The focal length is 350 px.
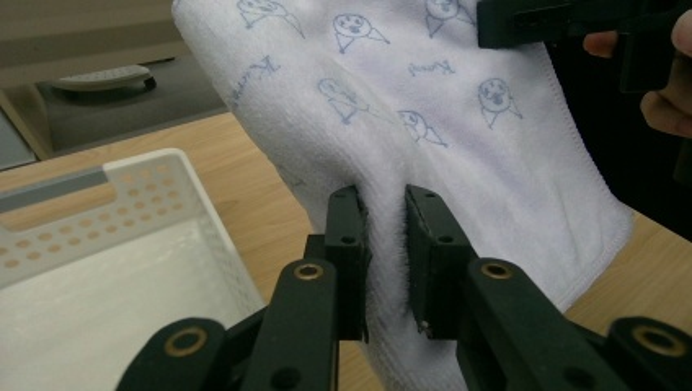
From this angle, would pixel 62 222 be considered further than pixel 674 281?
No

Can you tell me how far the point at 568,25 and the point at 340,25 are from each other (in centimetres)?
11.0

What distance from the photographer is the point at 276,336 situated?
5.3 centimetres

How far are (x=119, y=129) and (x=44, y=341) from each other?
144.0 cm

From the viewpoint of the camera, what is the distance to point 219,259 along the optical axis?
1.003ft

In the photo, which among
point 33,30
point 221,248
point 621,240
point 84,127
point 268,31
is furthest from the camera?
point 84,127

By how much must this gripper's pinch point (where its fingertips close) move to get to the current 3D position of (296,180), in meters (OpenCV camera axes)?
(-0.026, -0.011, 0.001)

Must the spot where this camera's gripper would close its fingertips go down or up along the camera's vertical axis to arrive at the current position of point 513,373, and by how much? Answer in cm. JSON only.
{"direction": "down", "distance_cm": 2.0}

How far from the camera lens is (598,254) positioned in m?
0.18

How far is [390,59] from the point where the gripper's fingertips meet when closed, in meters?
0.09

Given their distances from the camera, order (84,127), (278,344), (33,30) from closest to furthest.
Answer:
(278,344) < (33,30) < (84,127)

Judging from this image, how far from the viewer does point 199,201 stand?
0.980 feet

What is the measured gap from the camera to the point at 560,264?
16.4 centimetres

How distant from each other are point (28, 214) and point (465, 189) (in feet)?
1.29

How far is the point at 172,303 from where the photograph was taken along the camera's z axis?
0.971 feet

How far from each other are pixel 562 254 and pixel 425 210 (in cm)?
11.6

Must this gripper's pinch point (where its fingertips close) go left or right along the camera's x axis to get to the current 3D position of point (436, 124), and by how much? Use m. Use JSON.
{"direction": "right", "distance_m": 0.032}

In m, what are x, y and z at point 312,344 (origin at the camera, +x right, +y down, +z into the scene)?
(-0.005, 0.022, 0.052)

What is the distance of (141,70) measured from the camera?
1.66 m

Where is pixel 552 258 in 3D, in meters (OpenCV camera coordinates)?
(0.097, 0.030, 0.164)

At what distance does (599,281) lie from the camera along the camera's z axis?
1.097 feet

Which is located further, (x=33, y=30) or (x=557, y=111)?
(x=33, y=30)

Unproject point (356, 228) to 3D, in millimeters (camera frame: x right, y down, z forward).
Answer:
(3, 8, 82)

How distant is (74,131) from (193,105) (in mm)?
480

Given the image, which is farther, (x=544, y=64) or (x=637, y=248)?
(x=637, y=248)

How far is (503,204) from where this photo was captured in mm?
162

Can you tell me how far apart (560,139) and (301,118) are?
6.35 inches
